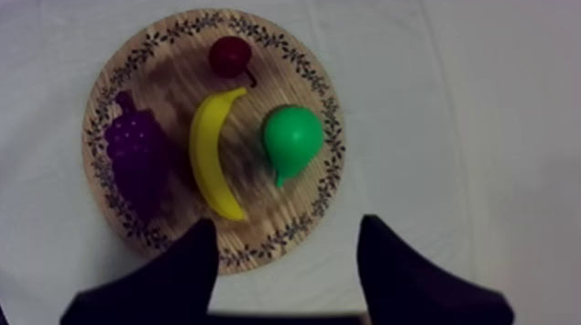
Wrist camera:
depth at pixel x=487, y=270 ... 522 millimetres
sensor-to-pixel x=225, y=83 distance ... 395 millimetres
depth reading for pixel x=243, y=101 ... 402 millimetres
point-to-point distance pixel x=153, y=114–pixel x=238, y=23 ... 144 millimetres
